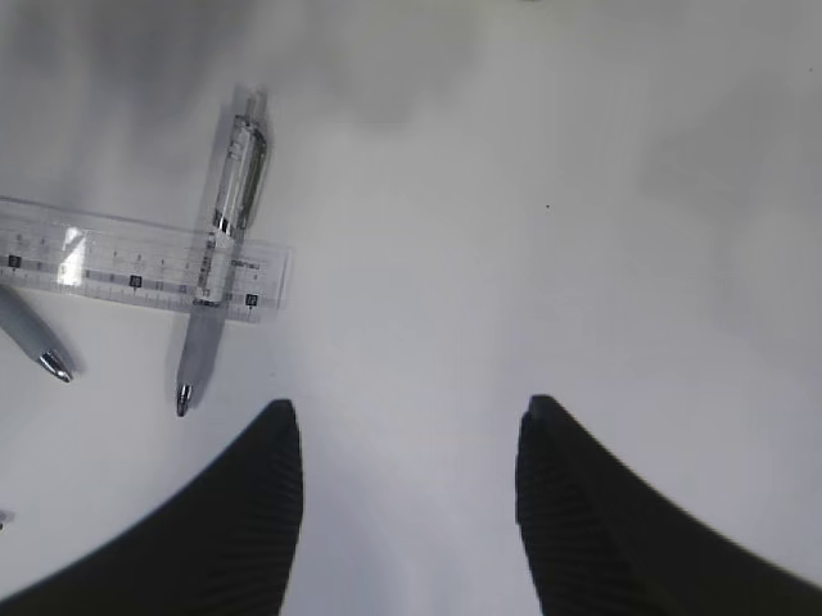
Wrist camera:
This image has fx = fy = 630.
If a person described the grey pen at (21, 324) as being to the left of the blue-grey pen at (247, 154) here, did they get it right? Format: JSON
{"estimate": "yes"}
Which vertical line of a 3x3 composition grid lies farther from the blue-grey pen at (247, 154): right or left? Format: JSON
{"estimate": "right"}
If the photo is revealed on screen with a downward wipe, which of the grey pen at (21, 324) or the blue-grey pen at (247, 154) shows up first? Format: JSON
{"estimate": "the blue-grey pen"}
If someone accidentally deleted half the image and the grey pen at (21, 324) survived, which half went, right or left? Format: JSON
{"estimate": "right"}
